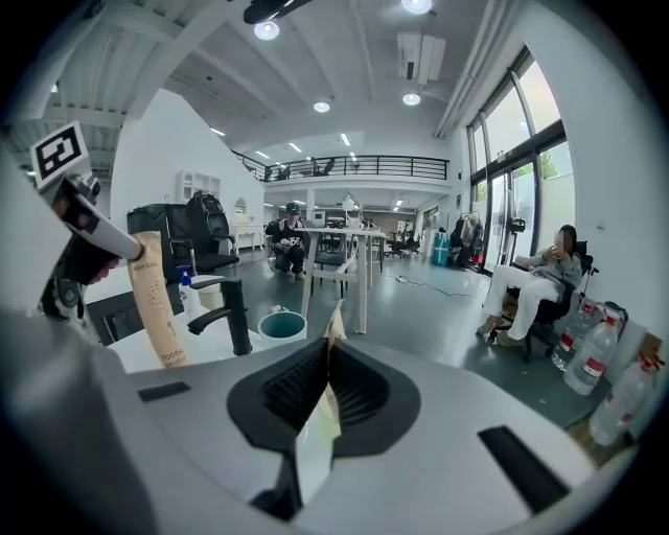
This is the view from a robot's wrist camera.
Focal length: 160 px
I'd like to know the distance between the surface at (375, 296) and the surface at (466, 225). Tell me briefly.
It comes to 10.3 ft.
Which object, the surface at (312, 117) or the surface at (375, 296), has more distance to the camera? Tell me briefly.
The surface at (312, 117), I'd say.
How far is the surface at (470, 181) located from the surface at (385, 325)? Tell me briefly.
The distance is about 15.7 ft.
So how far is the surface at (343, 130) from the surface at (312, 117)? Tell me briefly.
Approximately 4.1 ft.
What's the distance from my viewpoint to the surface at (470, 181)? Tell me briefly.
Depth: 10.6 ft.
